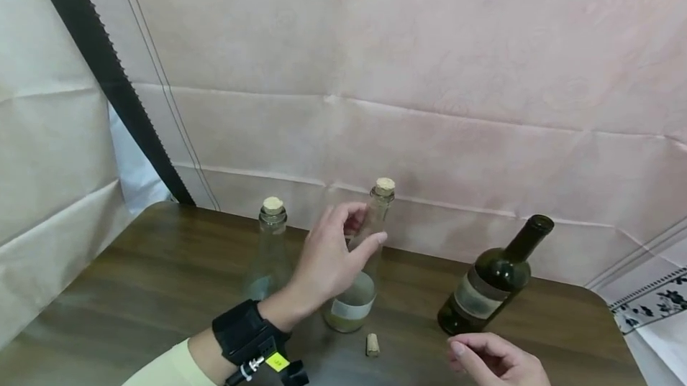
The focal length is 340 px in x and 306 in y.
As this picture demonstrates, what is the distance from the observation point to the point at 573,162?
52.9cm

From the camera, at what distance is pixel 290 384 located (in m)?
0.35

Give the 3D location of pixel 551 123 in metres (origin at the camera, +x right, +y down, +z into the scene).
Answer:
(0.277, -0.103, 0.485)

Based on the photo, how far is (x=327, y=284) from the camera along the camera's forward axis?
35.9 cm

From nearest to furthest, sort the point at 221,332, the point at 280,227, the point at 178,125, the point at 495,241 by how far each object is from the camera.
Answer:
1. the point at 221,332
2. the point at 280,227
3. the point at 178,125
4. the point at 495,241

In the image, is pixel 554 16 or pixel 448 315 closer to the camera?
pixel 554 16

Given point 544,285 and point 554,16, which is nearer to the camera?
point 554,16

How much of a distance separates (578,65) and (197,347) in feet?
1.81

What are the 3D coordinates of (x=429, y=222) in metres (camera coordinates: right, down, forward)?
(0.166, 0.066, 0.681)

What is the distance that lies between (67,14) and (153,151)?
25.6 centimetres

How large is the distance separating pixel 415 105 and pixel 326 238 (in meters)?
0.25

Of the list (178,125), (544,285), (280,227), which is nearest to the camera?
(280,227)

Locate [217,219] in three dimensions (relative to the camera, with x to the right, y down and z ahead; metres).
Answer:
(-0.296, 0.068, 0.775)

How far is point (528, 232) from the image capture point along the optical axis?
0.46 metres

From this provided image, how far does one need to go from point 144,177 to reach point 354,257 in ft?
1.78

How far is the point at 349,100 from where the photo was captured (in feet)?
1.65

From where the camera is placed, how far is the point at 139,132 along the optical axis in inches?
22.59

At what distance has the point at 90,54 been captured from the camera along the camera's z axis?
45.4cm

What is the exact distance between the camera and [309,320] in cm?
58.8

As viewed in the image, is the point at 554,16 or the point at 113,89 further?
the point at 113,89

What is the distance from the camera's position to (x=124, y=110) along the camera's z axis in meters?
0.53

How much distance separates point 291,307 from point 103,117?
1.518ft

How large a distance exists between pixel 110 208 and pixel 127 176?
0.253 ft
